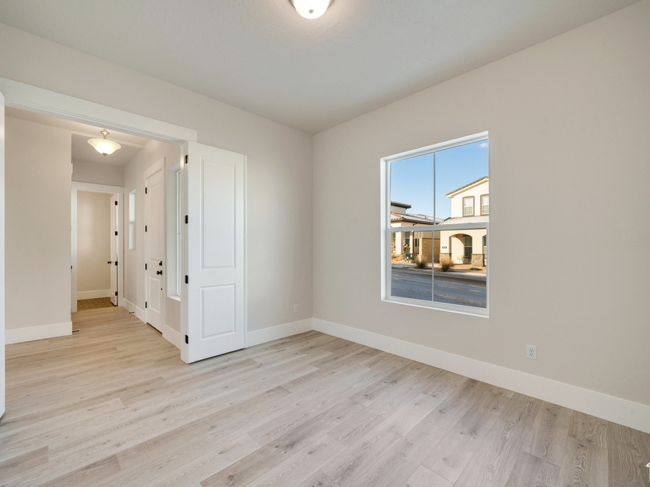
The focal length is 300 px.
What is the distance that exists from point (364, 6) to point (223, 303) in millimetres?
3132

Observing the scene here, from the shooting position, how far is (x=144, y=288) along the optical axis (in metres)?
4.79

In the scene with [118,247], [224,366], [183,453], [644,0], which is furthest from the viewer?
[118,247]

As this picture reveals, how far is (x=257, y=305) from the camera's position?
154 inches

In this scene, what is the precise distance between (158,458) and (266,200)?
2.97 meters

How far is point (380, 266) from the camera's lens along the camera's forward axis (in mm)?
3727

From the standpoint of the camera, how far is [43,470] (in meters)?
1.63

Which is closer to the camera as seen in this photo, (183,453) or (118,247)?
(183,453)

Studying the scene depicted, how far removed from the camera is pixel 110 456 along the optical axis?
1772mm

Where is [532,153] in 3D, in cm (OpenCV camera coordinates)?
(178, -77, 264)

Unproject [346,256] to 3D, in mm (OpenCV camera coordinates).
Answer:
(285, 177, 4126)

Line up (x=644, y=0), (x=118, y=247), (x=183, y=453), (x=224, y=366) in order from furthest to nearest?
(x=118, y=247)
(x=224, y=366)
(x=644, y=0)
(x=183, y=453)

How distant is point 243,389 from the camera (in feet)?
8.71

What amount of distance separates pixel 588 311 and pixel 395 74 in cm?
263

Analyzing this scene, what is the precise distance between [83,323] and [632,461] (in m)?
6.49

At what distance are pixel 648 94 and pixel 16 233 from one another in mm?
6682

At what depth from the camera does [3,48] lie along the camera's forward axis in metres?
2.18

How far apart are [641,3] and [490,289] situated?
2312 millimetres

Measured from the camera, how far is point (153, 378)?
2831 mm

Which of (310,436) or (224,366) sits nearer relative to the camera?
(310,436)

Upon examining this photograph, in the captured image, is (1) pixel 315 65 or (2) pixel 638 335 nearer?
(2) pixel 638 335

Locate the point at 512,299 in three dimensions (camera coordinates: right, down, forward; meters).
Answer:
(1.67, 0.50, 2.74)

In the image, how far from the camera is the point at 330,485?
63.2 inches
